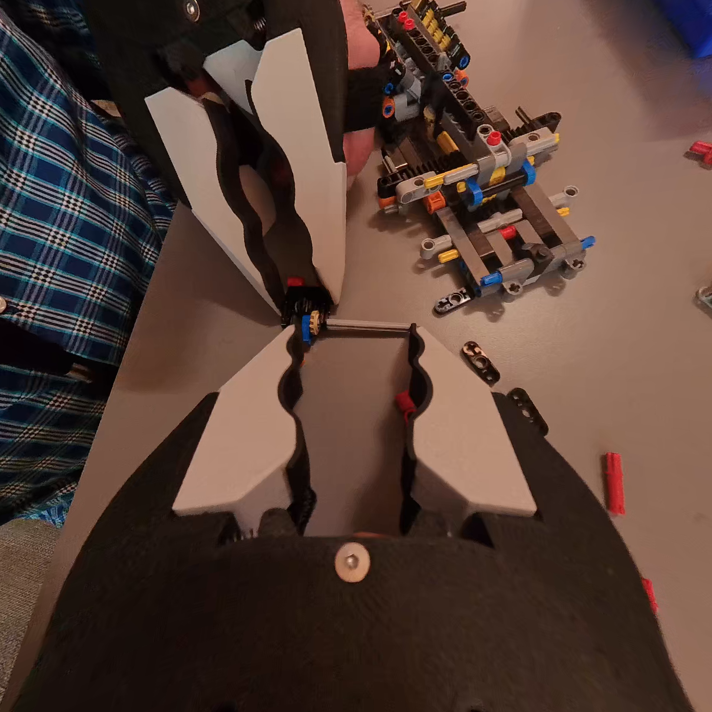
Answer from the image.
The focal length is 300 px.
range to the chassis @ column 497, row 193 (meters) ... 0.15
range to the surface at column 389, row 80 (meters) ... 0.17
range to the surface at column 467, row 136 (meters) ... 0.15
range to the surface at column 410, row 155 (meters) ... 0.17
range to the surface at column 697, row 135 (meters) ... 0.16
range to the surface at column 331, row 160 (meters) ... 0.12
